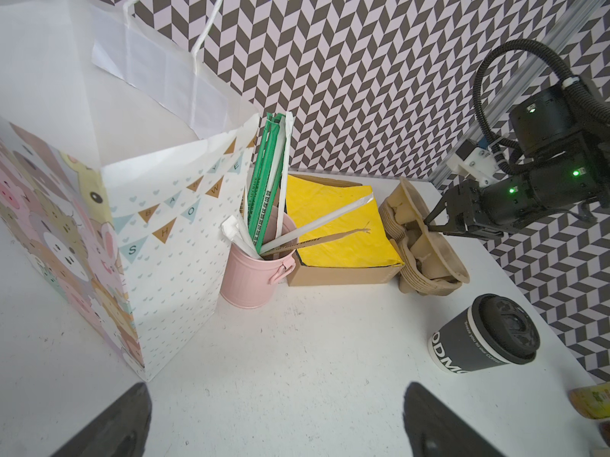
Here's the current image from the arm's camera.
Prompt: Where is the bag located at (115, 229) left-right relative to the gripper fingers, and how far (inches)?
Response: left 2.8

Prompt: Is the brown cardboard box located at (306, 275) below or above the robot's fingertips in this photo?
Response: Above

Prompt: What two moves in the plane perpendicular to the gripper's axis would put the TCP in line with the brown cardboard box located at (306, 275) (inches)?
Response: right 2.4 and down 5.2

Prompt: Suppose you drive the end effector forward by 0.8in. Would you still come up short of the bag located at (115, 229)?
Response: Yes

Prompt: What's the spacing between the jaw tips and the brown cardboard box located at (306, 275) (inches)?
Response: 12.9

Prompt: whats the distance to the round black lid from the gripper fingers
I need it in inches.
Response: 15.7

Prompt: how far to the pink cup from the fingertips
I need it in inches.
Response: 9.3

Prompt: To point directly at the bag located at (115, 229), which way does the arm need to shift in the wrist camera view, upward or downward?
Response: up

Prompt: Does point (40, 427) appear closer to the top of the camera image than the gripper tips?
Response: No

